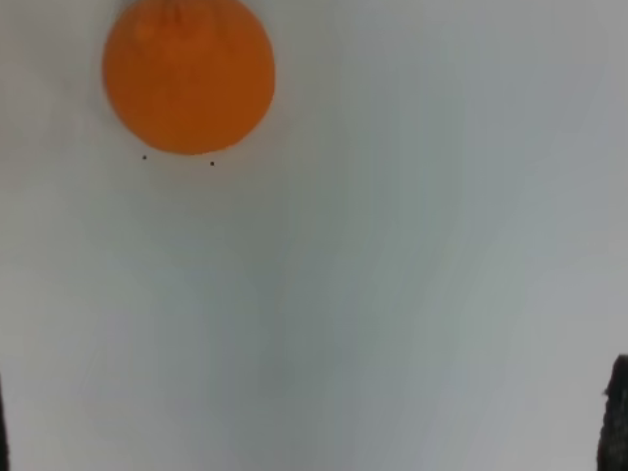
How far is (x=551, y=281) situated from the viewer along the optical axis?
399mm

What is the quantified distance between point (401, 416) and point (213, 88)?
18.3cm

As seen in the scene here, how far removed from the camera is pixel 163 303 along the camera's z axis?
400 millimetres

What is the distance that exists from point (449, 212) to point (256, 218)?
0.099 meters

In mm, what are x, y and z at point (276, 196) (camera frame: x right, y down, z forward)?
(-20, -20, 407)

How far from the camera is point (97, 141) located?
41.2cm

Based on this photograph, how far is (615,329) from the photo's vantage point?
39.6 centimetres

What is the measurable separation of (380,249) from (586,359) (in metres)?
0.112

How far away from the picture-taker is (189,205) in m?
0.407

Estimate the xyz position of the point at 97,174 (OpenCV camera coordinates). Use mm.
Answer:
(-114, -32, 410)

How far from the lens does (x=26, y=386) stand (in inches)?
15.60

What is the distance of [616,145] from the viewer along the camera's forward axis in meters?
0.409

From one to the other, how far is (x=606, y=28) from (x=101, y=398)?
32.1cm

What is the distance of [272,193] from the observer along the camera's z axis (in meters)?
0.407

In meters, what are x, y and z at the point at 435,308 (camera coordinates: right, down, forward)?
(0.060, 0.036, 0.398)

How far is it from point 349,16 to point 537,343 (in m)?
0.194

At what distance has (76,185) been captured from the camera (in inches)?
16.10

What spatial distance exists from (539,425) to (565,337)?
1.76 inches
